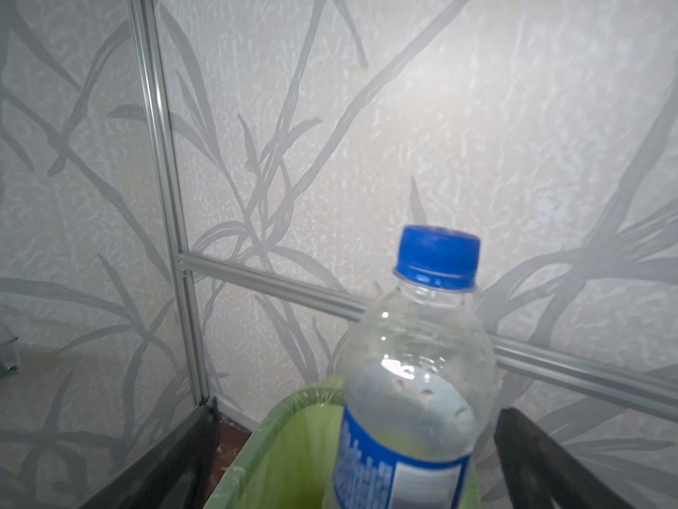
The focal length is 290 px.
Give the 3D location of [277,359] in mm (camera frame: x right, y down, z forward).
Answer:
(-140, 225, 667)

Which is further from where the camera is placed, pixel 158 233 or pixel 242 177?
pixel 158 233

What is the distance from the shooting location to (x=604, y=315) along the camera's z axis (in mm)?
334

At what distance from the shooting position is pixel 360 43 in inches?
16.13

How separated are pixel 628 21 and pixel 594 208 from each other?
171mm

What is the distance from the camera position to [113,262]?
0.626 meters

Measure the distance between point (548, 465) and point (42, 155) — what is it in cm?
74.8

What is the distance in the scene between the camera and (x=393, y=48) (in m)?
0.389

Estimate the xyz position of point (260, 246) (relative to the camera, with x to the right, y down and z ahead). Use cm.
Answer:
(-16.3, -1.6, 60.7)

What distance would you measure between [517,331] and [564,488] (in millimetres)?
389

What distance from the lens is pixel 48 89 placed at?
516 millimetres

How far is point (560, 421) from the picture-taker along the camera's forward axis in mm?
389

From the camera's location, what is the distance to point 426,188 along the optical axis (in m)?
0.410

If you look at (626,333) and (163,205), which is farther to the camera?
(163,205)

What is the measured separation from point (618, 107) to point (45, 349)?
0.929 meters

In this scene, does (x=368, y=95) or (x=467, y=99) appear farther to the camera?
(x=368, y=95)

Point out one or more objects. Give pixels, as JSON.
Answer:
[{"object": "clear blue-capped plastic bottle", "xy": [418, 387]}]

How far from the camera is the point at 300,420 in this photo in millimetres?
406
